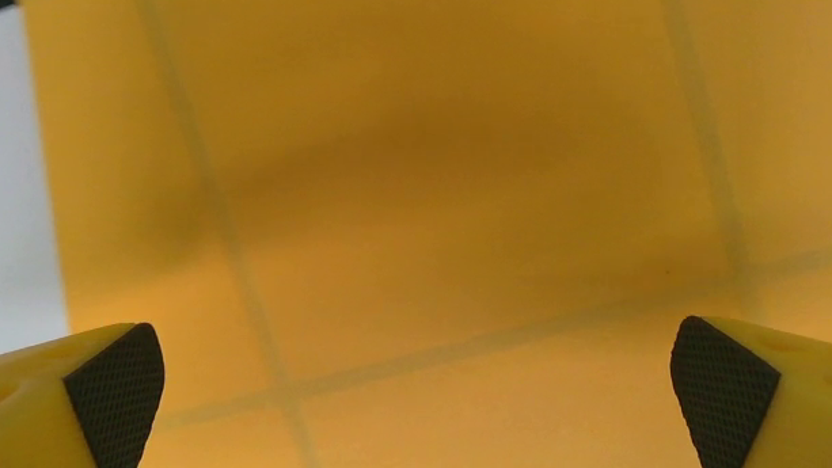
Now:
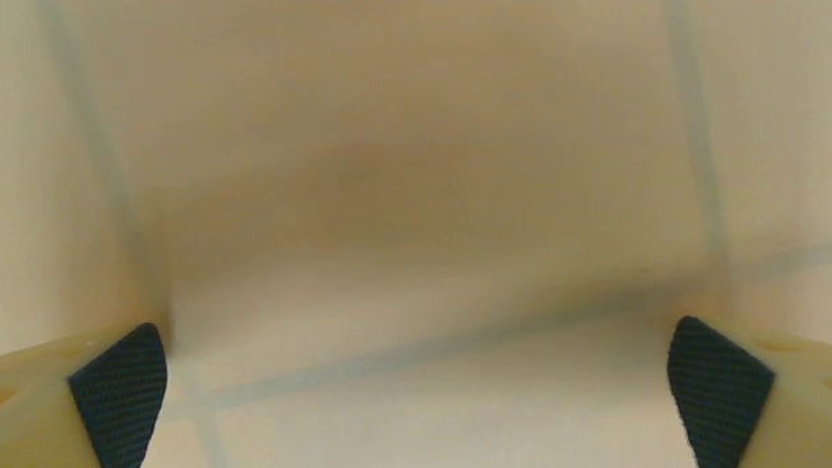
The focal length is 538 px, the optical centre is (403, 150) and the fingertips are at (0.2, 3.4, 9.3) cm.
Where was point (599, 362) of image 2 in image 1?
[622, 362]
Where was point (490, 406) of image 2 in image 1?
[530, 400]
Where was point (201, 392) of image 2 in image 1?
[288, 381]
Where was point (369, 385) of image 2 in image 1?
[431, 377]
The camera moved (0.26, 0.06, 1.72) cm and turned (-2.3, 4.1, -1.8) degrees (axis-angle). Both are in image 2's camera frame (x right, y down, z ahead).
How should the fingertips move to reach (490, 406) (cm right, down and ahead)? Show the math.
Match in image 1: (530, 400)
Lens distortion: small
Without the rotation = (530, 400) rotated by (2.3, -4.1, 1.8) degrees = (481, 374)
Shift in y = 374 − 406 = -32 px
Pixels from centre = 374 − 150 = 224 px
Depth = (focal length × move down − pixels from centre × move ahead) ÷ shift = (538 × 0.06 − 224 × 1.72) ÷ (-32) = (32.28 − 385.28) ÷ (-32) = -353 ÷ (-32) = 11.0 cm
Right of the camera = (x − centre x) × depth ÷ focal length = (490 − 403) × 11.0 ÷ 538 = 1.8 cm
Down from the camera = (y − centre y) × depth ÷ focal length = (406 − 150) × 11.0 ÷ 538 = 5.2 cm
From the fingertips = (right, down, depth) − fingertips = (1.8, 5.2, 11.0) − (0.2, 3.4, 9.3) = (1.6, 1.8, 1.7) cm
Between the fingers? no
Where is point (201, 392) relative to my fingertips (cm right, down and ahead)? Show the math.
Match in image 1: (288, 381)
Lens distortion: small
Without the rotation = (288, 381) rotated by (2.3, -4.1, 1.8) degrees = (242, 356)
Shift in x = 242 − 201 = 41 px
Pixels from centre = 242 − 403 = -161 px
Depth = (focal length × move right − pixels from centre × move ahead) ÷ shift = (538 × 0.26 − (-161) × 1.72) ÷ 41 = (139.88 − (-276.92)) ÷ 41 = 416.8 ÷ 41 = 10.2 cm
Right of the camera = (x − centre x) × depth ÷ focal length = (201 − 403) × 10.2 ÷ 538 = -3.8 cm
Down from the camera = (y − centre y) × depth ÷ focal length = (392 − 150) × 10.2 ÷ 538 = 4.6 cm
From the fingertips = (right, down, depth) − fingertips = (-3.8, 4.6, 10.2) − (0.2, 3.4, 9.3) = (-4.0, 1.2, 0.9) cm
Between the fingers? maybe
